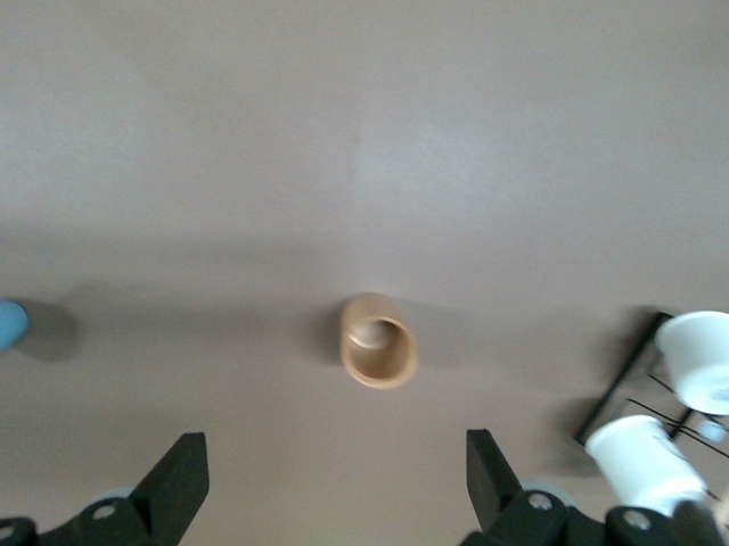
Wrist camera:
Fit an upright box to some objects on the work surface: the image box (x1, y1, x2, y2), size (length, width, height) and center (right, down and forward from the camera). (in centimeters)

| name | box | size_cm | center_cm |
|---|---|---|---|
| brown cup | [341, 293, 419, 389] | [8.9, 8.0, 11.8] | [1.4, 7.5, 53.6] |

